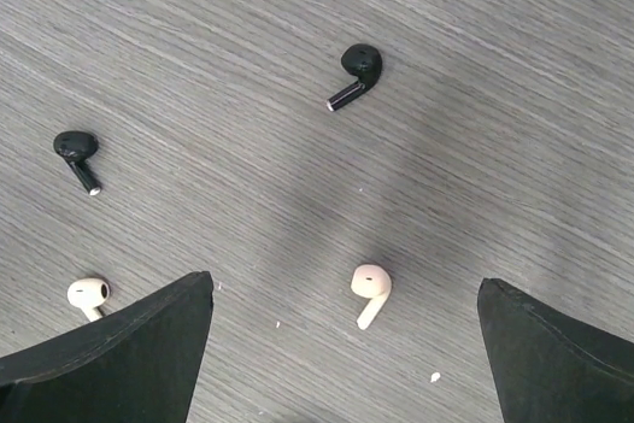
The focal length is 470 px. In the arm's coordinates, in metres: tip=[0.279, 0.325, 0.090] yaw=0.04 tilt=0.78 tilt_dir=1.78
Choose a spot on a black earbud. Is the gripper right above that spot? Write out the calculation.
Black earbud: at (75, 146)
Where the gripper would land: (370, 255)
Gap right in the picture ≈ -0.141 m
Gap up in the picture ≈ 0.050 m
Picture right, in the arm's axes = (cos(yaw), sin(yaw)) = (cos(0.04), sin(0.04)) = (0.999, 0.040)
Picture up, in the arm's axes = (-sin(yaw), cos(yaw)) = (-0.040, 0.999)
Move = gap right · picture right + gap up · picture up = -0.141 · (0.999, 0.040) + 0.050 · (-0.040, 0.999) = (-0.143, 0.044) m
Target = tip + move = (0.279, 0.325) + (-0.143, 0.044) = (0.136, 0.369) m
Distance to move = √((-0.143)² + 0.044²) = 0.150 m
Lined up (within 0.02 m)? 0.150 ≥ 0.02, so no
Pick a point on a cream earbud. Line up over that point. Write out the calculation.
Cream earbud: at (371, 282)
Where the gripper would land: (370, 255)
Gap right in the picture ≈ 0.002 m
Gap up in the picture ≈ -0.011 m
Picture right, in the arm's axes = (cos(yaw), sin(yaw)) = (cos(0.04), sin(0.04)) = (0.999, 0.040)
Picture up, in the arm's axes = (-sin(yaw), cos(yaw)) = (-0.040, 0.999)
Move = gap right · picture right + gap up · picture up = 0.002 · (0.999, 0.040) + (-0.011) · (-0.040, 0.999) = (0.002, -0.011) m
Target = tip + move = (0.279, 0.325) + (0.002, -0.011) = (0.281, 0.314) m
Distance to move = √(0.002² + (-0.011)²) = 0.011 m
Lined up before moving (within 0.02 m)? 0.011 < 0.02, so yes
